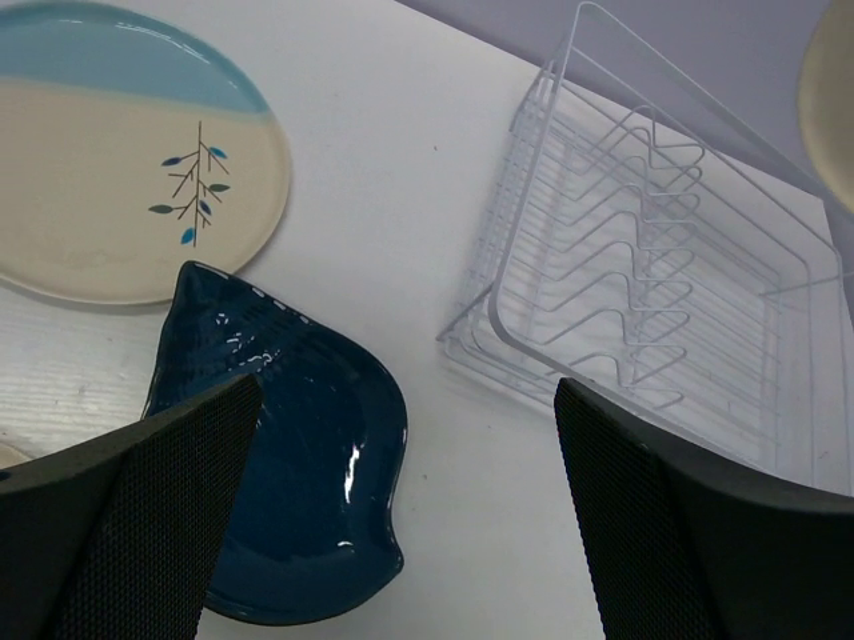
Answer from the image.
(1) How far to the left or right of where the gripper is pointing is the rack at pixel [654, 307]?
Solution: Right by 22.3 cm
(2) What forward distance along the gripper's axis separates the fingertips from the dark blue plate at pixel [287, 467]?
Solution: About 4.5 cm
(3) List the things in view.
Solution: Plates, wire dish rack, gripper fingers, white table
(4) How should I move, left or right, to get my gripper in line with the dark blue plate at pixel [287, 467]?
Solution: Left
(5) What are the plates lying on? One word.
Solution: Table
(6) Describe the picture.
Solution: A gripper with two dark fingers is above a white table holding a dark blue shell-like plate, a beige and light blue plate with a leaf design, and an empty white wire dish rack.
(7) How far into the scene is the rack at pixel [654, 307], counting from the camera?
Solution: About 50.1 cm
